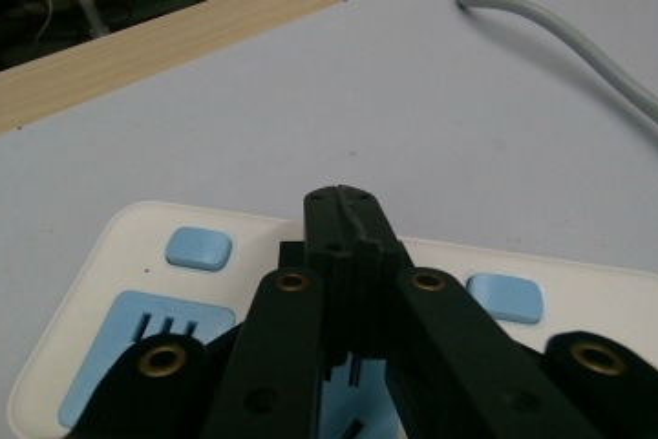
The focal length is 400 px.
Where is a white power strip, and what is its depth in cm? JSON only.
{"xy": [627, 306], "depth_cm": 10.1}
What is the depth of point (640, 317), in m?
0.100
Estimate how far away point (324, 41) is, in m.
0.229
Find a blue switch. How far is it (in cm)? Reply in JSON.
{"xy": [200, 246], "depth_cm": 11.4}
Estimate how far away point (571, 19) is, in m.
0.233
